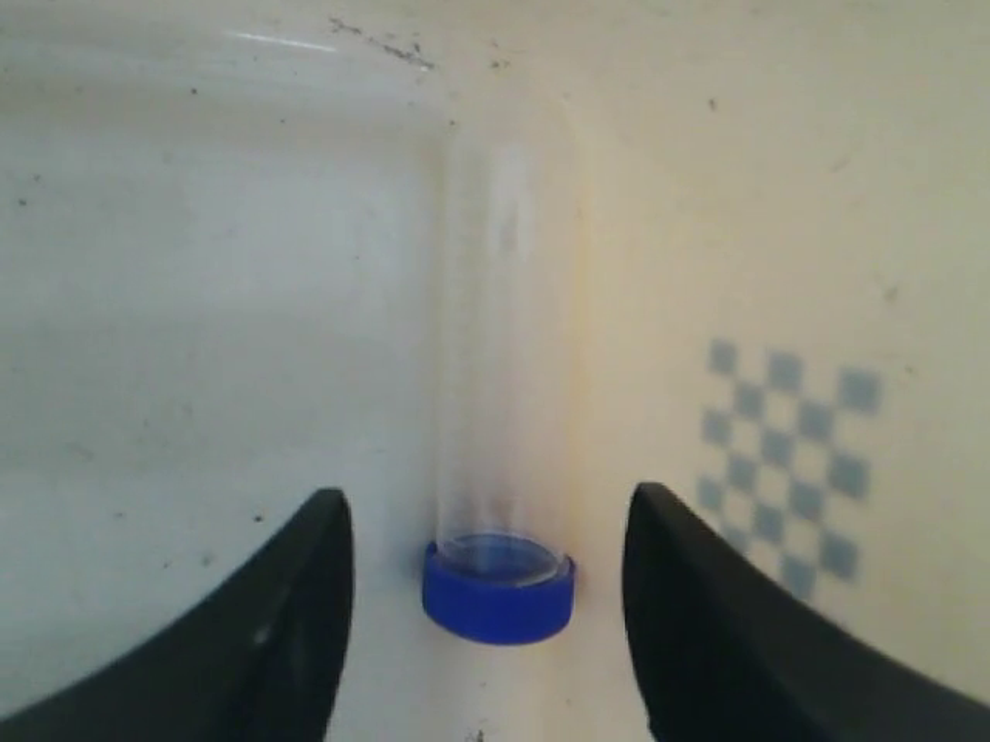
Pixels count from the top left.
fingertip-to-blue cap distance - 4.7 centimetres
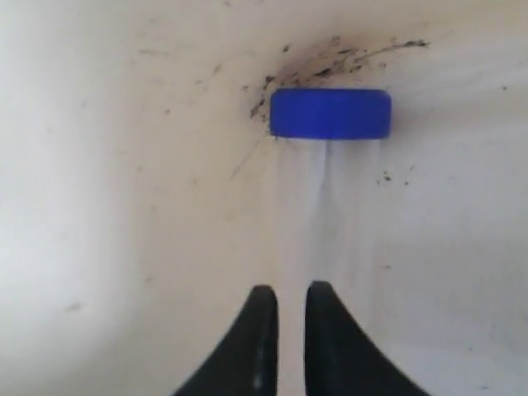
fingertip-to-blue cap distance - 5.0 centimetres
